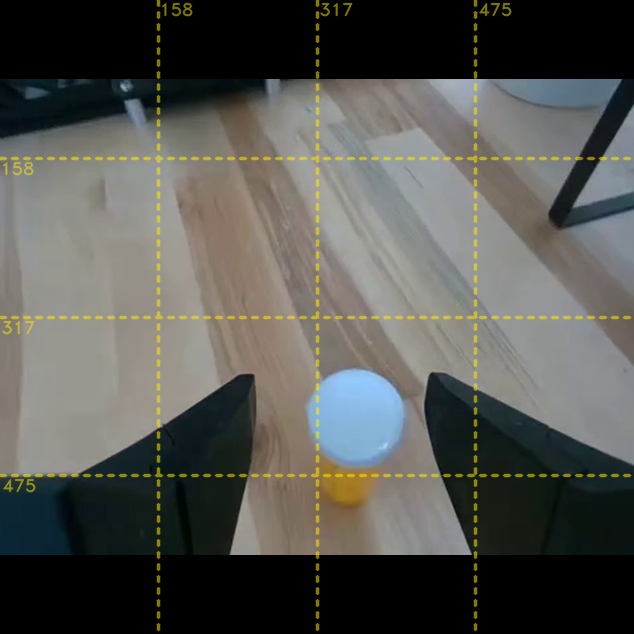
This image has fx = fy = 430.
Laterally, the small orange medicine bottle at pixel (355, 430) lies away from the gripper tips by 0.4 cm right.
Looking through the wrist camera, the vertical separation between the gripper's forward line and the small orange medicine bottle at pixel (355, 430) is 1.1 cm down.
